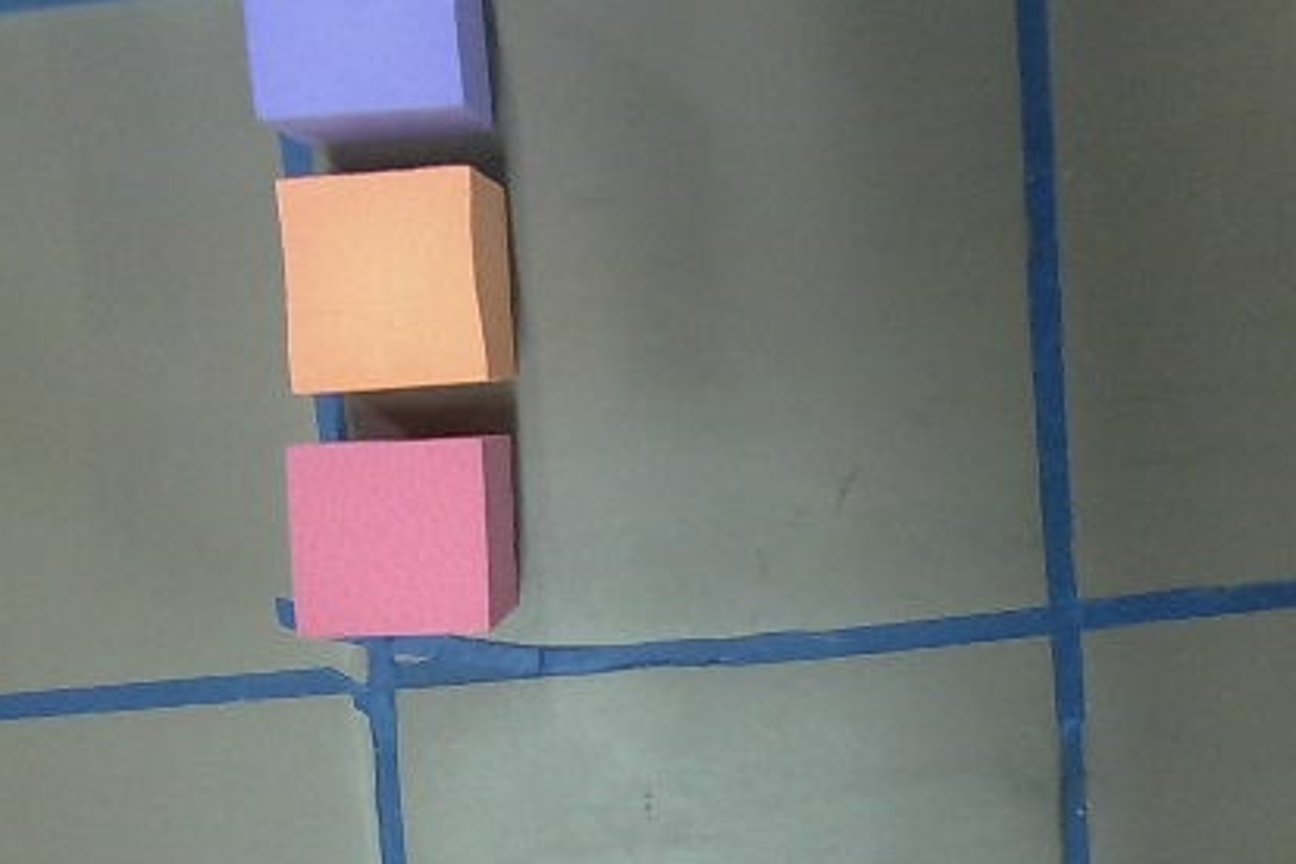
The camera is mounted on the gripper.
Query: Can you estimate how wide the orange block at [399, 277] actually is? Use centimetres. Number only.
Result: 6.9
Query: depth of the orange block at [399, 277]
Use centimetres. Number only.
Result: 43.5
